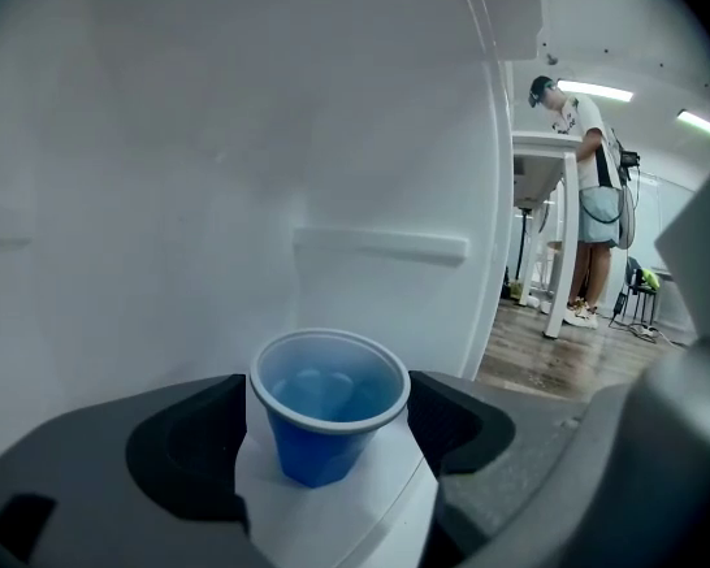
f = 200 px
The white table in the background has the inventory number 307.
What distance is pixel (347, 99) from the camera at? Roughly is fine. 122mm
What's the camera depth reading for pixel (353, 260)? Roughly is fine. 145mm
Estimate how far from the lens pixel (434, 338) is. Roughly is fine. 121mm
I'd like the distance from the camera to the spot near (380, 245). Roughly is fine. 131mm
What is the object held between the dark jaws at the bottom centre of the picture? It is a small plastic cup that is white inside and blue outside.
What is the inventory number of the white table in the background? The white table's inventory number is 307.
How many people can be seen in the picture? One person can be seen.
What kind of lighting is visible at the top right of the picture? Bright, long white ceiling lights are visible there.
